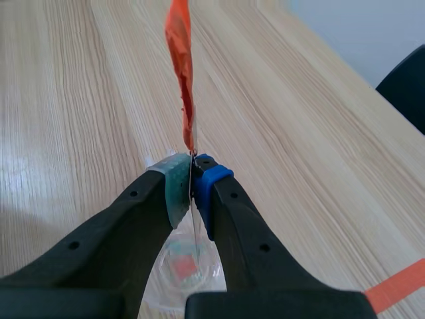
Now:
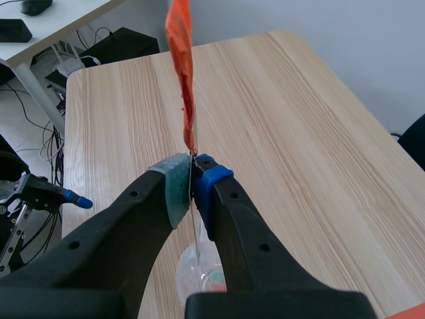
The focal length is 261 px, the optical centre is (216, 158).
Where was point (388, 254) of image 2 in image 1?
[382, 206]
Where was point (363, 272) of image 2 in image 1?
[358, 229]
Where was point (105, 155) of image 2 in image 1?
[20, 104]
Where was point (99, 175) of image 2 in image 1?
[11, 130]
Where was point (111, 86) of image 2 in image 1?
[32, 24]
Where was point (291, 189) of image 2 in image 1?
[267, 140]
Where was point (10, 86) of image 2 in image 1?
out of view
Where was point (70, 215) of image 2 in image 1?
out of view
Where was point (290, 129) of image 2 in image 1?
[261, 76]
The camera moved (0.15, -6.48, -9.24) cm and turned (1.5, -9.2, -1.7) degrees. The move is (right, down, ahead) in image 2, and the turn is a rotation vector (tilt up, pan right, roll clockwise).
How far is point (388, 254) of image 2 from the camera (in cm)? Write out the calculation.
Same point in image 1: (382, 206)
Lens distortion: small
Corrected for the turn = (382, 206) rotated by (-1.5, 9.2, 1.7) degrees = (448, 226)
Shift in x = 448 − 388 = 60 px
Pixels from centre = 448 − 216 = 232 px
Depth = (focal length × move right − pixels from centre × move ahead) / shift = (261 × 0.15 − 232 × (-9.24)) / 60 = (39.15 − (-2143.68)) / 60 = 2182.83 / 60 = 36.4 cm
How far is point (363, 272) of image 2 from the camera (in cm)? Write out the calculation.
Same point in image 1: (358, 229)
Lens distortion: small
Corrected for the turn = (358, 229) rotated by (-1.5, 9.2, 1.7) degrees = (417, 250)
Shift in x = 417 − 363 = 54 px
Pixels from centre = 417 − 216 = 201 px
Depth = (focal length × move right − pixels from centre × move ahead) / shift = (261 × 0.15 − 201 × (-9.24)) / 54 = (39.15 − (-1857.24)) / 54 = 1896.39 / 54 = 35.1 cm
